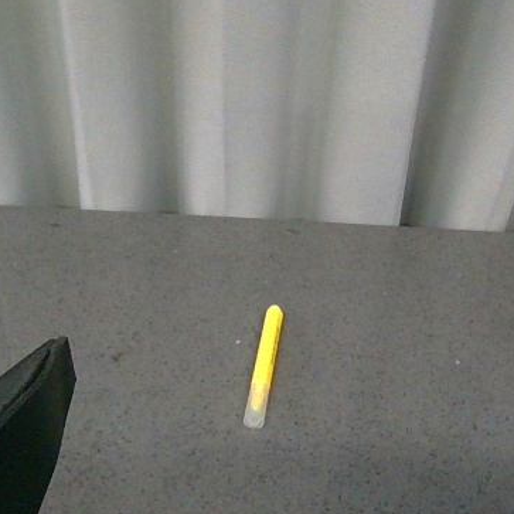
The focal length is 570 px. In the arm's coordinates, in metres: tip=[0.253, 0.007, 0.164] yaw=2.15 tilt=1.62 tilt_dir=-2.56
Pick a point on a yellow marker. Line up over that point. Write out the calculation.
Yellow marker: pixel (262, 377)
Going straight down, the gripper lands: below the image
Offset right in the image: about 0.012 m
Offset up in the image: about 0.269 m
Image right, in the arm's axes = (cos(yaw), sin(yaw)) = (cos(2.15), sin(2.15)) = (-0.547, 0.837)
Image up, in the arm's axes = (-sin(yaw), cos(yaw)) = (-0.837, -0.547)
Move = offset right * image right + offset up * image up = 0.012 * (-0.547, 0.837) + 0.269 * (-0.837, -0.547) = (-0.232, -0.137) m
New position = tip + move = (0.253, 0.007) + (-0.232, -0.137) = (0.021, -0.130) m
Distance to move = sqrt((-0.232)^2 + (-0.137)^2) = 0.269 m
Lined up before the move (within 0.02 m)? 0.269 >= 0.02, so no
